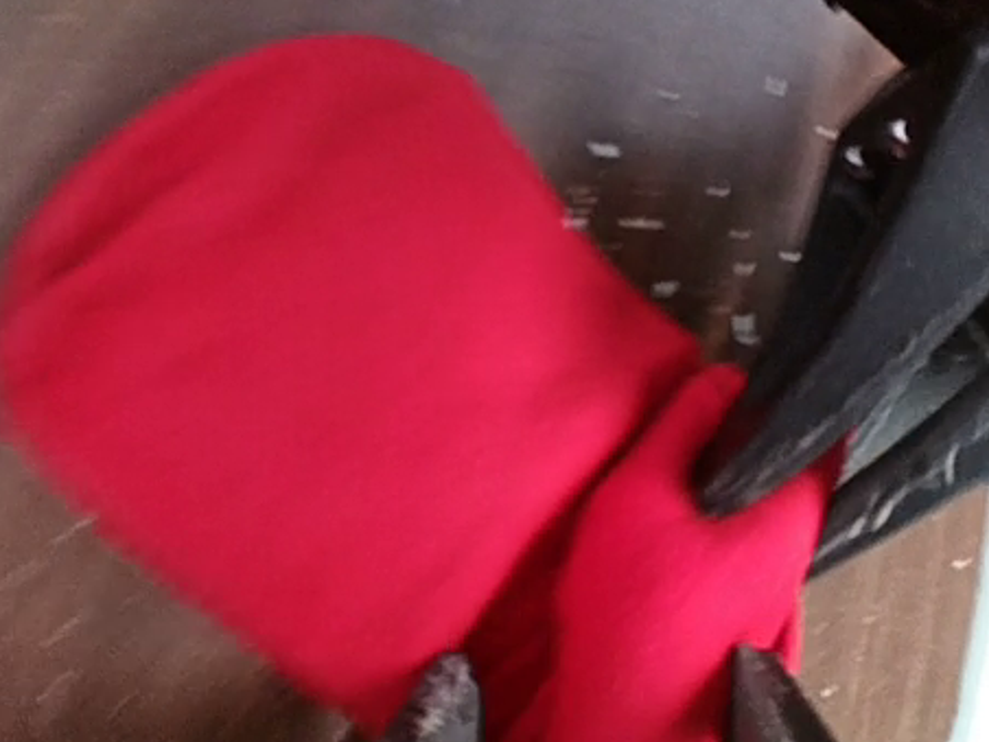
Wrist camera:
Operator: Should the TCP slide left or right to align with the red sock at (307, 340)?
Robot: The lateral correction needed for the red sock at (307, 340) is to the left.
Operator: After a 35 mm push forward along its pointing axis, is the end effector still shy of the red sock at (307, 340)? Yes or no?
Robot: no
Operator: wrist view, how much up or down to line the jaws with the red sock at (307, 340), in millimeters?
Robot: The TCP, moving up or down in the tool frame to center on the red sock at (307, 340), needs to go 42 mm up.
